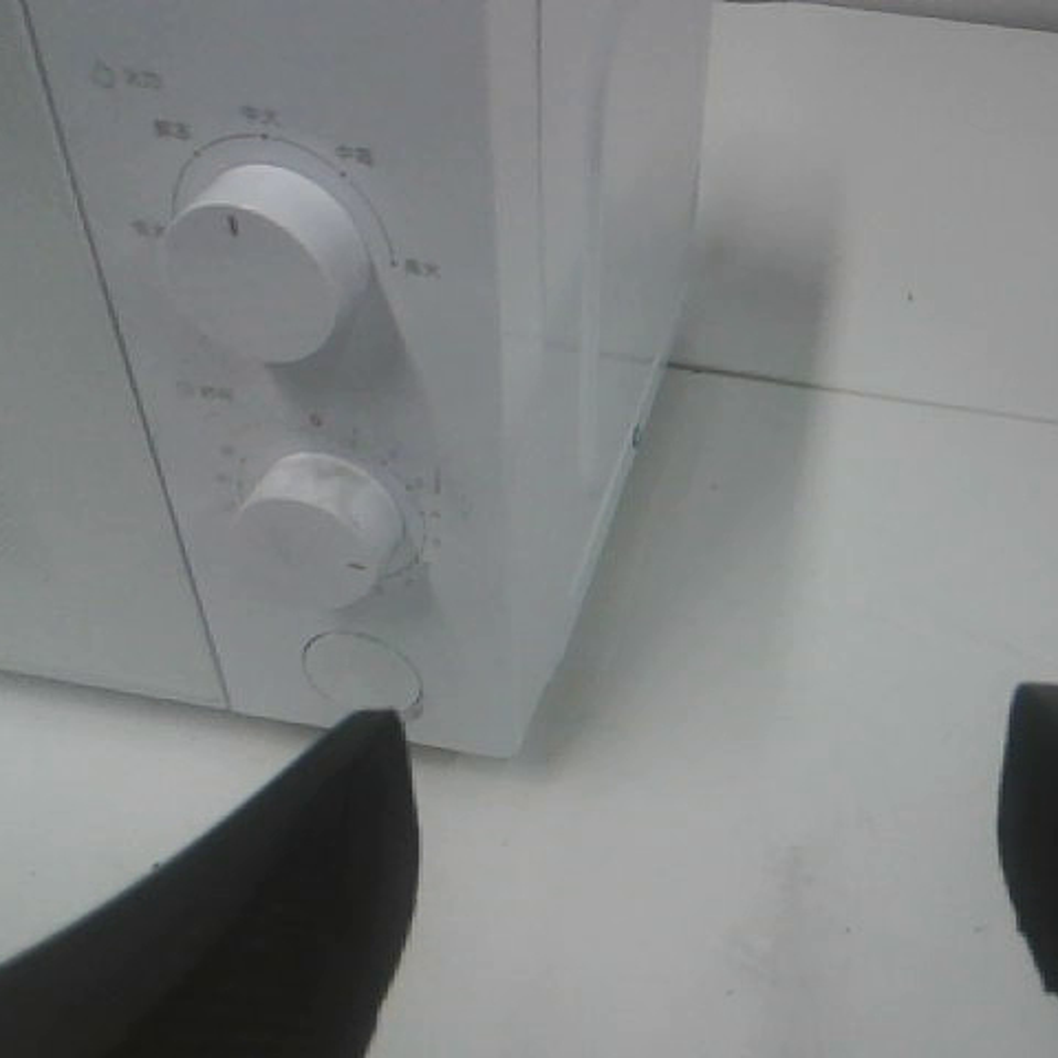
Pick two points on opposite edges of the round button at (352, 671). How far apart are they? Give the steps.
Physical size ≈ 3.4 cm
Opposite edges: (303, 667), (419, 678)
Apparent size = √((419 - 303)² + (678 - 667)²) = 117 px
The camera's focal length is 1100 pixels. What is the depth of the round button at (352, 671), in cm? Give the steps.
Distance from the camera = focal length · physical size / apparent size = 1100 · 3.4 / 117 = 32.0 cm
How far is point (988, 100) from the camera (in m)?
0.827
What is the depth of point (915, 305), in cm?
58.8
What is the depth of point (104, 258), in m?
0.242
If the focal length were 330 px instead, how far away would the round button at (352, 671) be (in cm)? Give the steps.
Distance from the camera = focal length · physical size / apparent size = 330 · 3.4 / 117 = 9.6 cm
